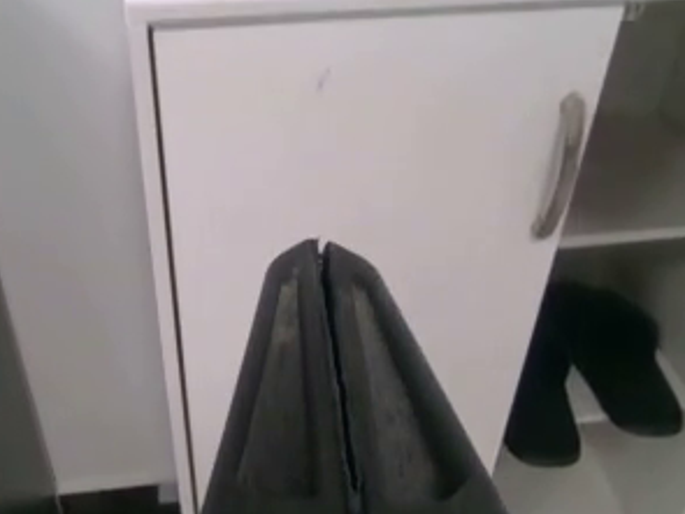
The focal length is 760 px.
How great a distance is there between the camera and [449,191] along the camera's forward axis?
44.2 centimetres

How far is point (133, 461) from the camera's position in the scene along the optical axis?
3.027 ft

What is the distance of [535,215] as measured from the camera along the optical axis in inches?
18.49

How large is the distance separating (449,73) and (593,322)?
0.471 meters

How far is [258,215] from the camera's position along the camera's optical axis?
0.417 meters

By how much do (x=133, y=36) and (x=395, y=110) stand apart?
13.6 cm

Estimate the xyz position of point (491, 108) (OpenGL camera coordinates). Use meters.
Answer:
(0.075, 0.076, -0.417)

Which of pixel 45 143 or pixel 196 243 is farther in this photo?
pixel 45 143

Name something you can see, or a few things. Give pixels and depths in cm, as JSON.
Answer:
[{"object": "dark slippers", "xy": [593, 375], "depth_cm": 75.4}, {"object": "shelf", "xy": [681, 198], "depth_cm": 62.6}, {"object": "closed door", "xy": [358, 222], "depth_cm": 43.9}]

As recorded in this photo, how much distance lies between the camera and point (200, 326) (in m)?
0.453

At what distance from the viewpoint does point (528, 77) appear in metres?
0.411

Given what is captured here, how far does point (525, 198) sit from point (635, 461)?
19.81 inches

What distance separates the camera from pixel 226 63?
1.189ft

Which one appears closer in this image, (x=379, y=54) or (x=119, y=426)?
(x=379, y=54)

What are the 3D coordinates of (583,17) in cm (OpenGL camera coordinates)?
(11.6, 11.6, -40.0)

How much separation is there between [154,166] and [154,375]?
50.7 cm

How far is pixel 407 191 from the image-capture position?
0.435 meters

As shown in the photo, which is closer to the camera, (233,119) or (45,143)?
(233,119)
